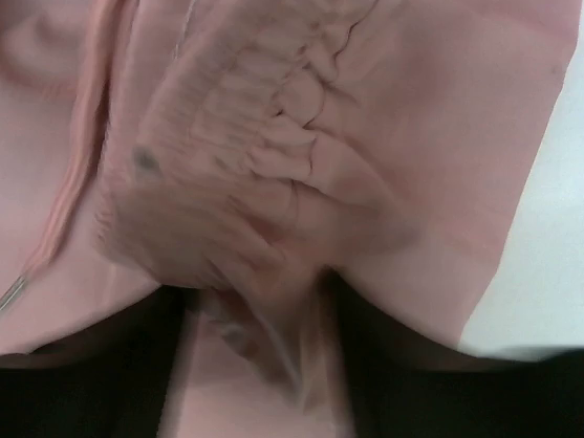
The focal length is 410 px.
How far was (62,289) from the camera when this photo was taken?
0.621 feet

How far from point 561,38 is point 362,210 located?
0.255 feet

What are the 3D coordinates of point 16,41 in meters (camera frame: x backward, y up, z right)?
(-0.131, 0.058, -0.090)

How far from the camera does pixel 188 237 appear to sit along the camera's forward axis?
0.124 meters

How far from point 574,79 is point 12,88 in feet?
0.628

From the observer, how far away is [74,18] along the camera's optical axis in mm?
125

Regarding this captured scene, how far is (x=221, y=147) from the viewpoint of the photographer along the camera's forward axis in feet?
0.407

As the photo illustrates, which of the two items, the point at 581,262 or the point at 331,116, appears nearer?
the point at 331,116

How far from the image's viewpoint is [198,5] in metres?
0.115

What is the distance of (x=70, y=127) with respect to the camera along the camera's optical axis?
0.145 m

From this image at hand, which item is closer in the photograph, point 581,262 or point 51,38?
point 51,38

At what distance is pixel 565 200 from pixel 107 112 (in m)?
0.171

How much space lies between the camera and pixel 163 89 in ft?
0.394

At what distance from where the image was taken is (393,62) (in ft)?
0.420

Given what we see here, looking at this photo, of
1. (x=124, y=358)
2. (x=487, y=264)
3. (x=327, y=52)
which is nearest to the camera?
(x=124, y=358)

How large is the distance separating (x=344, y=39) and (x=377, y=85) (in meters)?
0.018

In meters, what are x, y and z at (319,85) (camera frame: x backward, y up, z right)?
(-0.127, 0.041, 0.008)
